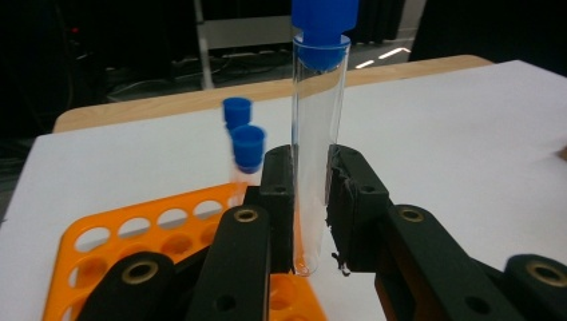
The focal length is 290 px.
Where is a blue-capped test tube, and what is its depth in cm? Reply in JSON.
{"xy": [324, 16], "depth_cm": 5.9}
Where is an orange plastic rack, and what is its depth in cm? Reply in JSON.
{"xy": [117, 237], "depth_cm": 17.0}
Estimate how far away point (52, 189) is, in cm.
26.1
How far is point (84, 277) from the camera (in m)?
0.153
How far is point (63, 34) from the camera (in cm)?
104.9
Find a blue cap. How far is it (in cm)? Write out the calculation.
Location: (249, 135)
Edges: (248, 125), (248, 173)
Size in the image = 173 − 125 = 48 px
True size ≈ 2.3 cm
Depth = focal length × true size / size in the image = 290 × 2.3 / 48 = 13.9 cm
